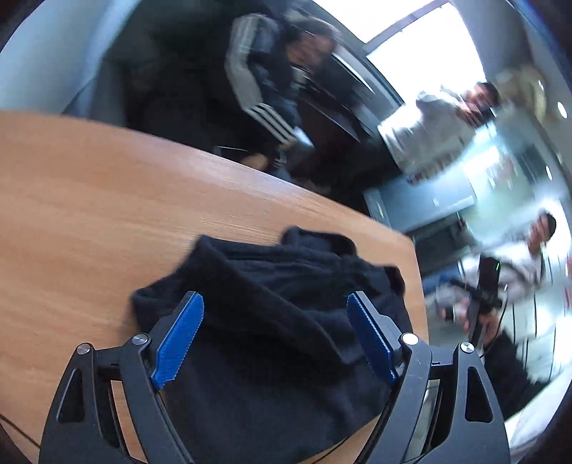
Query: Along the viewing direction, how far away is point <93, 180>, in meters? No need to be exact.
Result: I'd say 0.21 m.
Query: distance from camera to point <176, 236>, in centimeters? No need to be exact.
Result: Roughly 27 cm from the viewpoint.
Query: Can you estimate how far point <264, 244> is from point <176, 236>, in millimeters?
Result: About 138 mm apart.
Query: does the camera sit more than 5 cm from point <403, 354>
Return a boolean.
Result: True
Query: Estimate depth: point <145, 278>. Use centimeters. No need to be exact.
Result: The depth is 22 cm.
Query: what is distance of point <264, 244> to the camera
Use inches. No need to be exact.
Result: The camera is 14 in from point <264, 244>.
